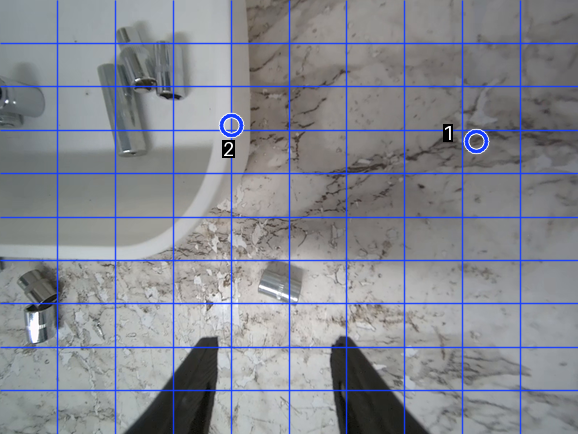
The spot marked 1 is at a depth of 13.1 centimeters.
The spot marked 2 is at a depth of 7.7 centimeters.
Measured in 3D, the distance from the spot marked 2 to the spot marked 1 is 12.5 centimeters.
